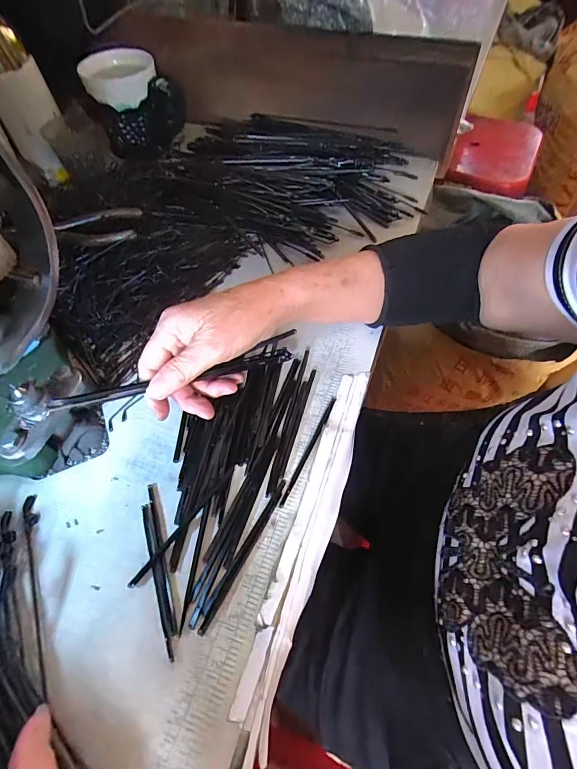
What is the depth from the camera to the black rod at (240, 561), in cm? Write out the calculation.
Opposite edges: (283, 480), (197, 632)
Physical span parallel to the image plane ≈ 11.9 cm
Apparent span = √((283 - 197)² + (632 - 480)²) = 175 px
Focal length ≈ 390 px
Distance = focal length · physical span / apparent span = 390 · 11.9 / 175 = 26.5 cm
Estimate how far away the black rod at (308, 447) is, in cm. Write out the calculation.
Opposite edges: (334, 399), (279, 507)
Physical span parallel to the image plane ≈ 9.4 cm
Apparent span = √((334 - 279)² + (507 - 399)²) = 121 px
Distance = focal length · physical span / apparent span = 390 · 9.4 / 121 = 30.3 cm
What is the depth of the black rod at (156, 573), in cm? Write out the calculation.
Opposite edges: (145, 503), (173, 661)
Physical span parallel to the image plane ≈ 10.7 cm
Apparent span = √((173 - 145)² + (661 - 503)²) = 160 px
Distance = focal length · physical span / apparent span = 390 · 10.7 / 160 = 26.1 cm
